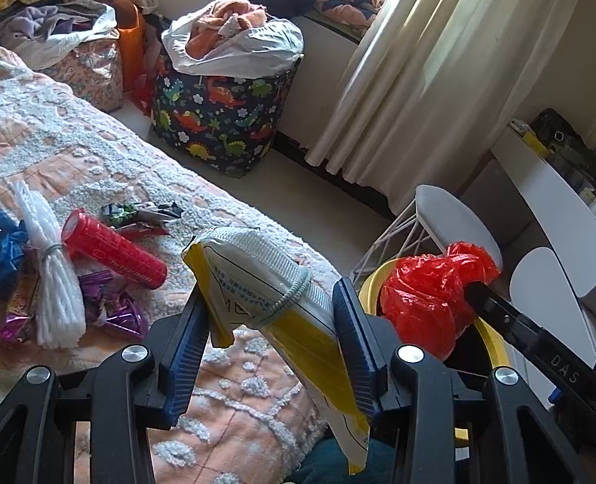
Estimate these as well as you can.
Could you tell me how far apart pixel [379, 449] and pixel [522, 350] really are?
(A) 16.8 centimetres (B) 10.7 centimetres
(A)
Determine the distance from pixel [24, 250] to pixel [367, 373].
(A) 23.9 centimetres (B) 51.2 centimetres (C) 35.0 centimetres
(A)
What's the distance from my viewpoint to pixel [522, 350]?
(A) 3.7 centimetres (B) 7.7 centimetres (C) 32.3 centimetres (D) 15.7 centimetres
(D)
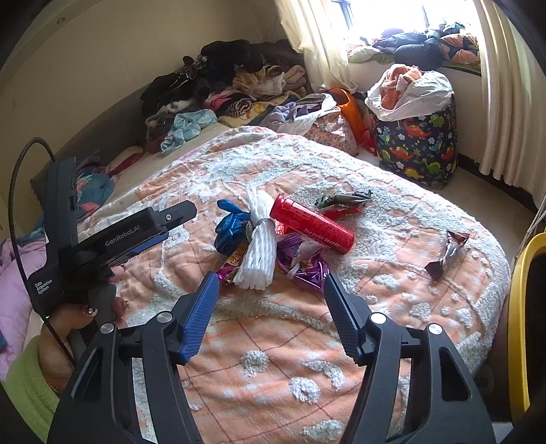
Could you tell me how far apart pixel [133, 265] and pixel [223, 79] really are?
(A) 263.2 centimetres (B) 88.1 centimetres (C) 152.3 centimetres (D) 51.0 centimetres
(C)
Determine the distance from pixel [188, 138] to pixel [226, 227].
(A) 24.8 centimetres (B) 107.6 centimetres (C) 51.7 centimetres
(B)
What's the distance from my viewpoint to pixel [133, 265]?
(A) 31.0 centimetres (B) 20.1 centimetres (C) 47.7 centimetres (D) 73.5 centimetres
(A)
